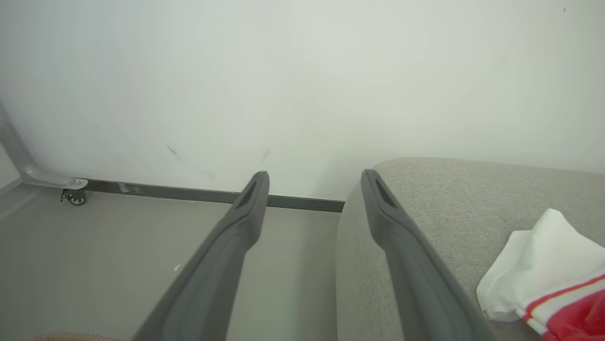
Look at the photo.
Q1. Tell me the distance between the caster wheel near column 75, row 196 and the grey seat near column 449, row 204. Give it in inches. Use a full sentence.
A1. A straight line from the caster wheel near column 75, row 196 to the grey seat near column 449, row 204 would be 37.1 in long.

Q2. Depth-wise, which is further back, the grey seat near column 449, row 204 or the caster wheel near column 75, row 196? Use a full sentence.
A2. Checking the grey seat near column 449, row 204 against the caster wheel near column 75, row 196, the farther from the camera turns out to be the caster wheel.

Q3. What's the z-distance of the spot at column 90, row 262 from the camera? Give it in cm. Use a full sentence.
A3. The estimated depth of the spot at column 90, row 262 from the camera is 54.1 cm.

